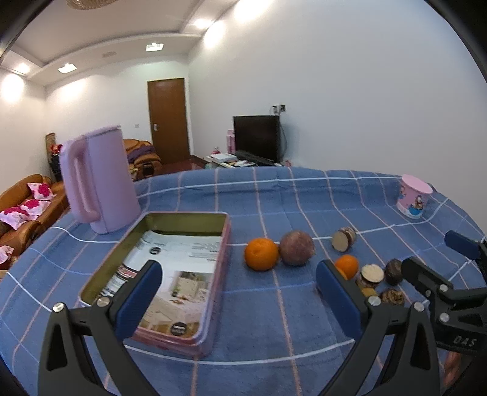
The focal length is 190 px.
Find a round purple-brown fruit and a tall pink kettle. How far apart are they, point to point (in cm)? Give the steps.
Round purple-brown fruit: at (296, 246), depth ≈ 22.0 cm
Tall pink kettle: at (99, 185), depth ≈ 28.3 cm
Offset across the image ≈ 35.3 cm
Depth offset = 28.3 - 22.0 = 6.3 cm
Total distance = √(offset across the image² + depth offset²) = √(35.3² + 6.3²) = 35.9 cm
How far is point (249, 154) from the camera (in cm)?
196.1
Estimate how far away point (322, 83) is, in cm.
107.3
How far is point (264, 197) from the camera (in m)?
0.400
